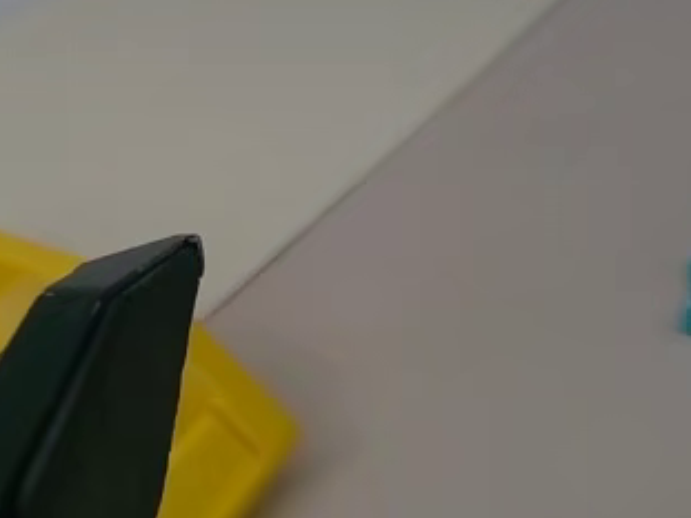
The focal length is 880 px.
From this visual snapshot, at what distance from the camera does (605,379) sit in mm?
289

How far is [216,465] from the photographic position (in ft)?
0.81

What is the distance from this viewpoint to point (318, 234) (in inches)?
14.94

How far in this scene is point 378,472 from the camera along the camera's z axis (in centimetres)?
27.5

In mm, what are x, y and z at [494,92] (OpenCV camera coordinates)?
(78, -87, 452)

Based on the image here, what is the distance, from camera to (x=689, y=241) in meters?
0.33

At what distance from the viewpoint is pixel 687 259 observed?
326 mm

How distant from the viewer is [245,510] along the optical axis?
24.5cm

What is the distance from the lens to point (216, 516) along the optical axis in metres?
0.24

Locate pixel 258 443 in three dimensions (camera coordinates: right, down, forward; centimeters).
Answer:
(-2.4, 5.2, 25.1)

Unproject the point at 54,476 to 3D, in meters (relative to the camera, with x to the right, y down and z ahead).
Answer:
(-0.021, 0.016, 0.065)

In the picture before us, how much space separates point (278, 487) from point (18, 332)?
0.694 feet

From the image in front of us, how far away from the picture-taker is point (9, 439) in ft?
0.21
